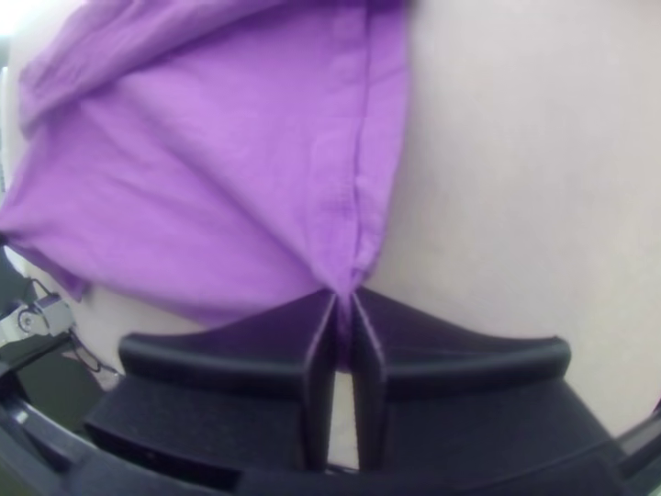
### Work out how much farther the spot at pixel (536, 326) lies from the camera than the spot at pixel (542, 185) does. (Unit: inches) Round it.
1

### the depth at the spot at pixel (412, 129) (inches)? Round it.
6

### How far back from the lens is the spot at pixel (102, 366) (inches)? Round it.
17

### What's the depth of the spot at pixel (320, 122) in this frame (inches)? Round it.
6

### What distance is the spot at pixel (583, 88) from the camera at (inches)? Round it.
4

### camera to the spot at pixel (391, 67) distance pls
(Unit: inches) Round it.
5

### Please determine how far apart the spot at pixel (536, 326) and the spot at pixel (583, 88) are. (Unit: inches) Round it.
6

